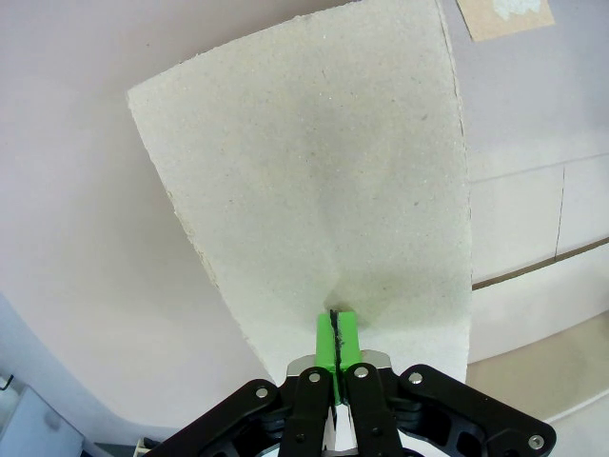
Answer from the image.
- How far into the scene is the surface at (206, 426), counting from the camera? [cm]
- 8.3 cm or so.
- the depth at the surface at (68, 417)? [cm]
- It's 256.3 cm away.
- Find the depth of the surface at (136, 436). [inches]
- I'd estimate 100.0 in.
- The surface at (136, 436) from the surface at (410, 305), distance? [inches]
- That's roughly 134.4 in.
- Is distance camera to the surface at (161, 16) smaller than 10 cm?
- No
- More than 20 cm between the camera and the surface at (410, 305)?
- No
